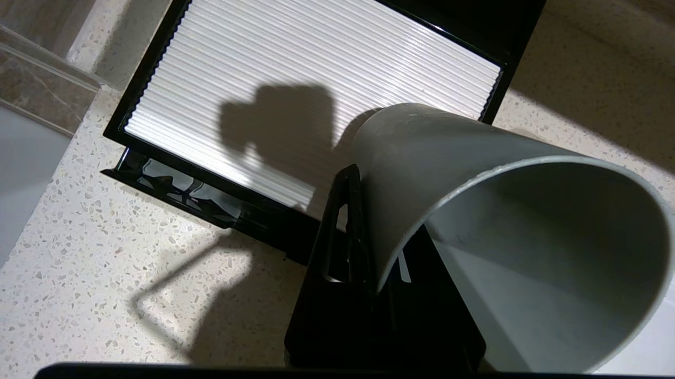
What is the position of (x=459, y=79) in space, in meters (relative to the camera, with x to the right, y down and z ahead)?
(0.079, -0.076, 0.221)

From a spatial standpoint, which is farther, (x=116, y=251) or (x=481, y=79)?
(x=116, y=251)

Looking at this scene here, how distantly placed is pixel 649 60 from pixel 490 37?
0.188 m

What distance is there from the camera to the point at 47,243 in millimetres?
261

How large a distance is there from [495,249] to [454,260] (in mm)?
19

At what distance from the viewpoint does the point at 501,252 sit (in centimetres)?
15.5

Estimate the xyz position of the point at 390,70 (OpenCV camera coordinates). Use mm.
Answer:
(33, -80, 217)

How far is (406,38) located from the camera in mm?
218

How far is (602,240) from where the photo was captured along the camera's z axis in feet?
0.385

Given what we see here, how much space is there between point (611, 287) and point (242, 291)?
23.7cm

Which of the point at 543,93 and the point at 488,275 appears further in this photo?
the point at 543,93

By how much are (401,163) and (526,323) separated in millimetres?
80

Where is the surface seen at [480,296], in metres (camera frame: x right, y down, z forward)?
(0.062, 0.044, 0.149)

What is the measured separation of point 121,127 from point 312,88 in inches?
4.56

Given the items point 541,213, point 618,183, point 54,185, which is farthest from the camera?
point 54,185

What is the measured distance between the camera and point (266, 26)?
0.211m

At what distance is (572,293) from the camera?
123 millimetres

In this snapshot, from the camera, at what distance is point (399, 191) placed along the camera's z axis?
0.327ft

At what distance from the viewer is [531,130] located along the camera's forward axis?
297 millimetres

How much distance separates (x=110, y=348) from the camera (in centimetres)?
26.5

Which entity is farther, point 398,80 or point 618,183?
point 398,80

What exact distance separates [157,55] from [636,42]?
37.3 cm

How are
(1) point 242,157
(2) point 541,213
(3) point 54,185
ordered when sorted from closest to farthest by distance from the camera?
1. (2) point 541,213
2. (1) point 242,157
3. (3) point 54,185
